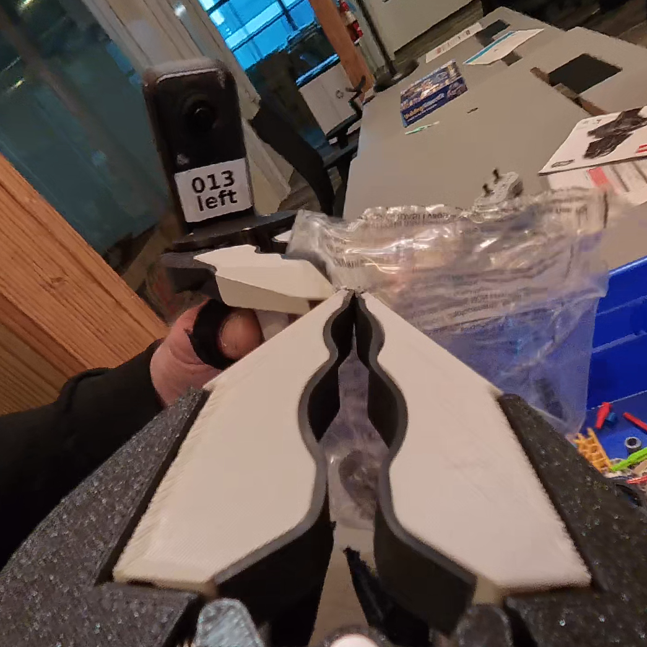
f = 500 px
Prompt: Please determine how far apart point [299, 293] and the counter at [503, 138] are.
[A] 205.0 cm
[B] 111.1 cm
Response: B

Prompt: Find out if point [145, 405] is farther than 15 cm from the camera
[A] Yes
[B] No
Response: A

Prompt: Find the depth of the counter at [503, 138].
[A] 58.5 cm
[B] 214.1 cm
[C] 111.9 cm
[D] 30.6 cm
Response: C

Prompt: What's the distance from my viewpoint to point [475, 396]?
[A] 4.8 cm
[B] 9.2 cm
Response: B

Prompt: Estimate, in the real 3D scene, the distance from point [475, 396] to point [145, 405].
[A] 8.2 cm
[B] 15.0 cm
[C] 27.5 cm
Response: C

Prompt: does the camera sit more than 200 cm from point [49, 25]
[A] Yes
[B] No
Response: A

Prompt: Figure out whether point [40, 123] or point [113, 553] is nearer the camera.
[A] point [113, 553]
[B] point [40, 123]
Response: A

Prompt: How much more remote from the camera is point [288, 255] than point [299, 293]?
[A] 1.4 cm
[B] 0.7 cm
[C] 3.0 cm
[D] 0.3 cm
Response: C

